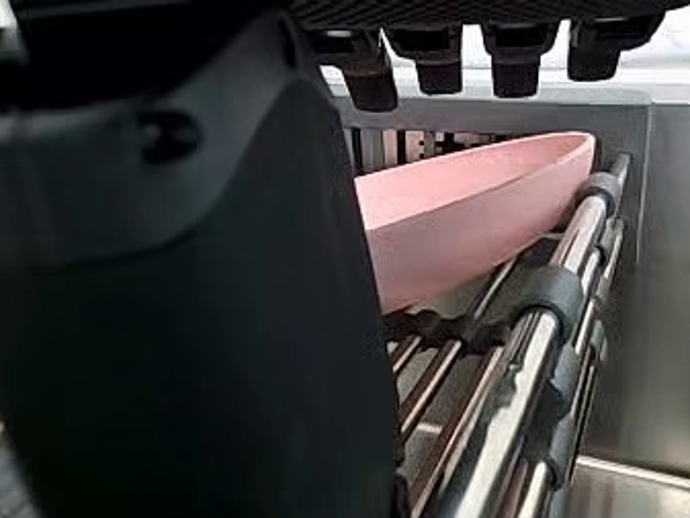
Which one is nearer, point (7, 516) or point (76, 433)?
point (76, 433)

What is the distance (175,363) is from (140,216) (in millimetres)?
12

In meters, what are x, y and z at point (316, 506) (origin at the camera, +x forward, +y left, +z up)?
(0.061, 0.002, -0.023)

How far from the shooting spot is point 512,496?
8.8 cm

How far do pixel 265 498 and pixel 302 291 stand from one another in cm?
1.8

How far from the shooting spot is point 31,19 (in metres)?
0.054

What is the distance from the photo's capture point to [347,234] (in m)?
0.067

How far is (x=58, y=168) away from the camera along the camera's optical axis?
0.046 meters

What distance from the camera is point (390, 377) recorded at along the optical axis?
7.6 cm

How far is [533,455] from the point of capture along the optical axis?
97mm

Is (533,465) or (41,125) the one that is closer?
(41,125)

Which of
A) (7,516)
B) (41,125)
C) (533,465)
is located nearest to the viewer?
(41,125)

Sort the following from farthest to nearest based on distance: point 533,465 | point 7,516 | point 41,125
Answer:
point 7,516, point 533,465, point 41,125

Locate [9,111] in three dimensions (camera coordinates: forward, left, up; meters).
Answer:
(0.049, 0.023, 0.011)

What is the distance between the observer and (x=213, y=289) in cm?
5.2

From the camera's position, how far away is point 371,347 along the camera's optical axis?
0.230ft

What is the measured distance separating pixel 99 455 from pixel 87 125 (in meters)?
0.025

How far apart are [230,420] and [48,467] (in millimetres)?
13

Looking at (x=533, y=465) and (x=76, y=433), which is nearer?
(x=76, y=433)

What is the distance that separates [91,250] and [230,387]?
0.015m

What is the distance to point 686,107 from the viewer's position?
24.7 cm

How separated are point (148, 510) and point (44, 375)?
0.014m

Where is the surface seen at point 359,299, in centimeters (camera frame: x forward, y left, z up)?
(6.8, -0.2, -0.4)
